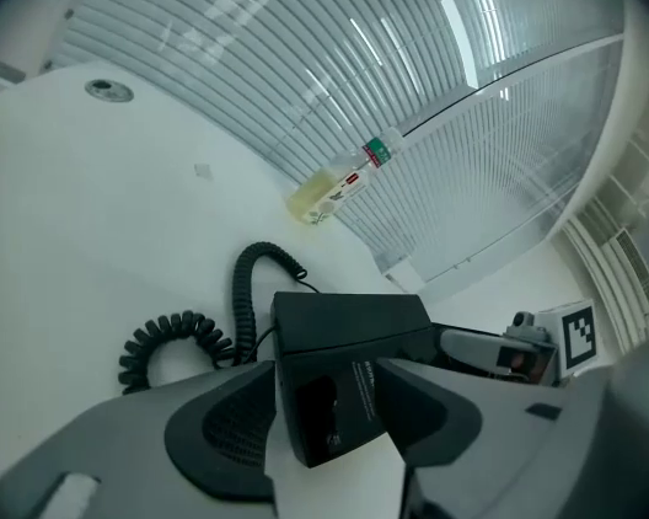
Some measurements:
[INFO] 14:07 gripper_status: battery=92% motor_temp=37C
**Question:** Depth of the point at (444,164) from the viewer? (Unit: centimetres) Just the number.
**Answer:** 47.5

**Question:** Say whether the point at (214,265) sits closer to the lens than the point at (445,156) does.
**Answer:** Yes.

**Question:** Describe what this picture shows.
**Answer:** A wide-angle view past dark gripper fingers shows a black box and a coiled cord on a white surface, with a bottle lying farther back and a black-and-white square marker to the right.

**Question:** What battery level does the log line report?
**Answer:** The log line reports a battery level of 92%.

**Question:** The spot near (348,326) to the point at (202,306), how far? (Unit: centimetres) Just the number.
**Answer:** 11.3

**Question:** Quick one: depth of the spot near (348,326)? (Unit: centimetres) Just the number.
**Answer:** 14.9

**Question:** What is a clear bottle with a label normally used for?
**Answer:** It is normally used to hold a liquid, such as a drink.

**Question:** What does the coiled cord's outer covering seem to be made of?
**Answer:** Black rubber or plastic

